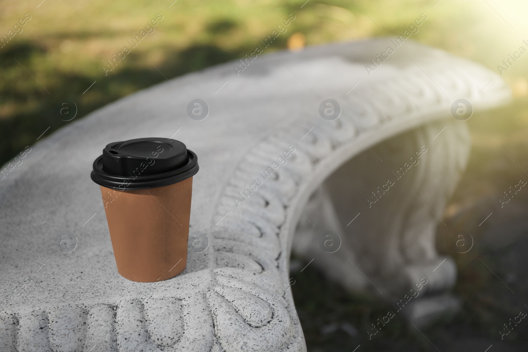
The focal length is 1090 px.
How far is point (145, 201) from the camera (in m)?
0.944
